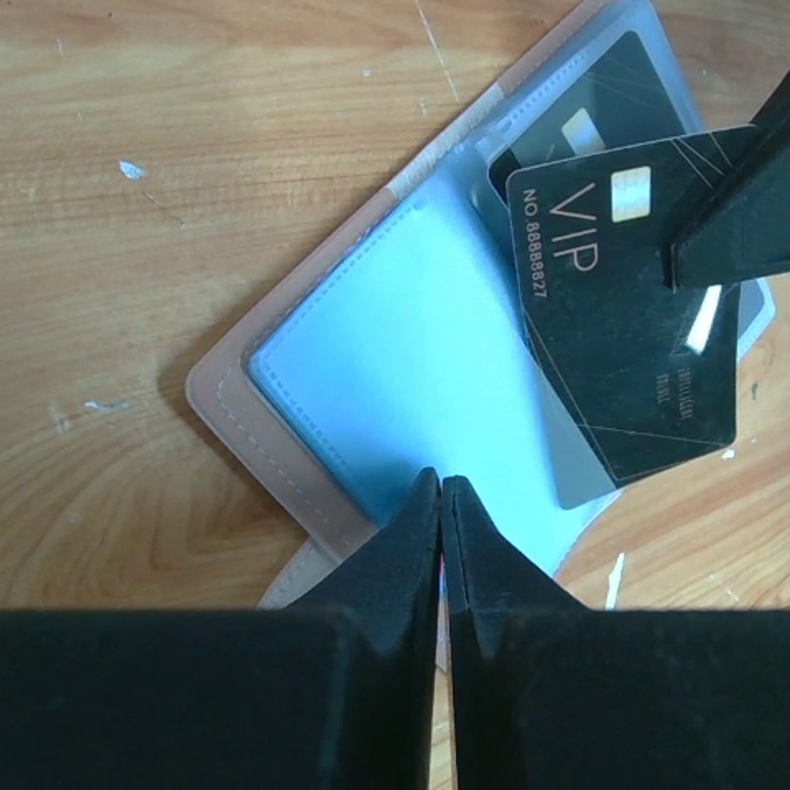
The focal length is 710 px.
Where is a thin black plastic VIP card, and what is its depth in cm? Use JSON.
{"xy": [632, 341], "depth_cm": 16.6}
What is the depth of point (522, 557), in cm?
9.9
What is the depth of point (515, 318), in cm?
16.2
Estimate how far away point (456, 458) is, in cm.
15.7
